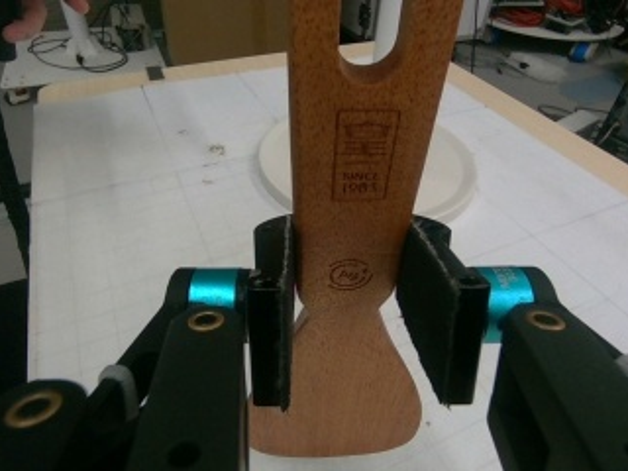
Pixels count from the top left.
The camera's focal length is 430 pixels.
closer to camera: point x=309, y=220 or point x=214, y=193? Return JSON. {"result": "point x=309, y=220"}
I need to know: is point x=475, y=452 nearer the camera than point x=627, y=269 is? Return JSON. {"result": true}
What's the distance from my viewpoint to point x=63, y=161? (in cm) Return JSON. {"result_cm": 40.0}
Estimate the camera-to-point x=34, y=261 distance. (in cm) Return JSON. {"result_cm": 30.5}
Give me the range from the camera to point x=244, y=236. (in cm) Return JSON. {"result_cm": 33.6}
